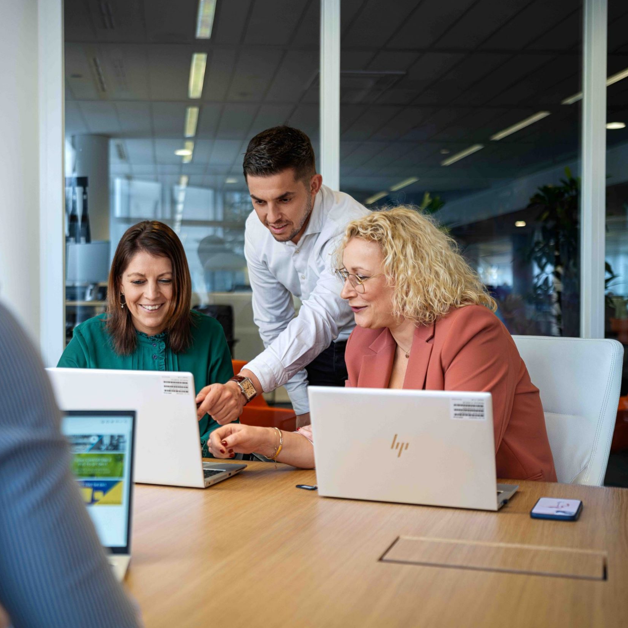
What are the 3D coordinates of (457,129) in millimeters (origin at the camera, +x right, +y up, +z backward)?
(797, 1024, -4222)

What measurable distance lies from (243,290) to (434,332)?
224 cm

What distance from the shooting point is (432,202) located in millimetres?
4207

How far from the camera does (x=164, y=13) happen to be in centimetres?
408

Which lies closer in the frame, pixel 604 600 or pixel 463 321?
pixel 604 600

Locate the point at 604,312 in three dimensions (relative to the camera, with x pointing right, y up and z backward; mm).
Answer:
(1650, 7, -4310)

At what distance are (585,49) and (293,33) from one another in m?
1.63

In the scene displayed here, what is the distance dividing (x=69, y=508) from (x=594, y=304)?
13.4ft

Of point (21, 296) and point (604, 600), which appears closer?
point (604, 600)

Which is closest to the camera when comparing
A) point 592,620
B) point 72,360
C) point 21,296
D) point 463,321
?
point 592,620

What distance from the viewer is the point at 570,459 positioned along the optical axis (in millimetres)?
2121

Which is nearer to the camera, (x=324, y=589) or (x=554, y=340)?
(x=324, y=589)

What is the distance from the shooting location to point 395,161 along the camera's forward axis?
164 inches

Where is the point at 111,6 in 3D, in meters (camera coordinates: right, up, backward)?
(-1.09, 1.65, -4.07)

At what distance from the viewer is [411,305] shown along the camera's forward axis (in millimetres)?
2083

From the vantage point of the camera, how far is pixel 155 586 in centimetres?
116

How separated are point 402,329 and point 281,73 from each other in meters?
2.44

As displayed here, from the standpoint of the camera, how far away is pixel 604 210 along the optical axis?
427 cm

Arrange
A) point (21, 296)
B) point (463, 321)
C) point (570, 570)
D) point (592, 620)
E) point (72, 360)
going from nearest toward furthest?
1. point (592, 620)
2. point (570, 570)
3. point (463, 321)
4. point (72, 360)
5. point (21, 296)

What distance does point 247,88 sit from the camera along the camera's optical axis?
4.14 meters

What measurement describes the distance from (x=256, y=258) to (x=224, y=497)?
1.63 m

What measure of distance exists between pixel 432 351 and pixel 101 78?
286cm

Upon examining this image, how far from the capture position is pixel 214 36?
4125 millimetres
